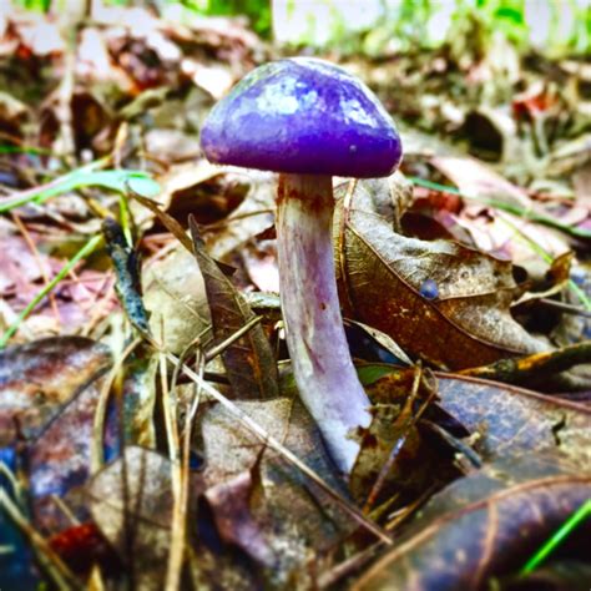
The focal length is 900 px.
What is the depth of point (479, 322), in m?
0.198
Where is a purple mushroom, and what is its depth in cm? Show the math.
Location: (306, 158)
Edges: (294, 57), (347, 473)
Span in the image = √((347 - 294)² + (473 - 57)²) = 419 px
True span ≈ 7.4 cm
Depth = focal length · true span / span in the image = 900 · 7.4 / 419 = 15.9 cm
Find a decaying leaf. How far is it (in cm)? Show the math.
Location: (425, 291)
Edges: (336, 226), (538, 350)
Span in the image = √((538 - 336)² + (350 - 226)²) = 237 px
True span ≈ 5.2 cm
Depth = focal length · true span / span in the image = 900 · 5.2 / 237 = 19.7 cm
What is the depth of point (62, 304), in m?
0.241
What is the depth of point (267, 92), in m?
0.156
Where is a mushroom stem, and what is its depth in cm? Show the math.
Location: (317, 314)
Edges: (294, 175), (344, 471)
Span in the image = √((344 - 294)² + (471 - 175)²) = 300 px
True span ≈ 5.8 cm
Depth = focal length · true span / span in the image = 900 · 5.8 / 300 = 17.4 cm
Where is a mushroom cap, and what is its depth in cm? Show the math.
Location: (303, 122)
Edges: (211, 115), (398, 135)
Span in the image = √((398 - 211)² + (135 - 115)²) = 188 px
True span ≈ 3.2 cm
Depth = focal length · true span / span in the image = 900 · 3.2 / 188 = 15.3 cm
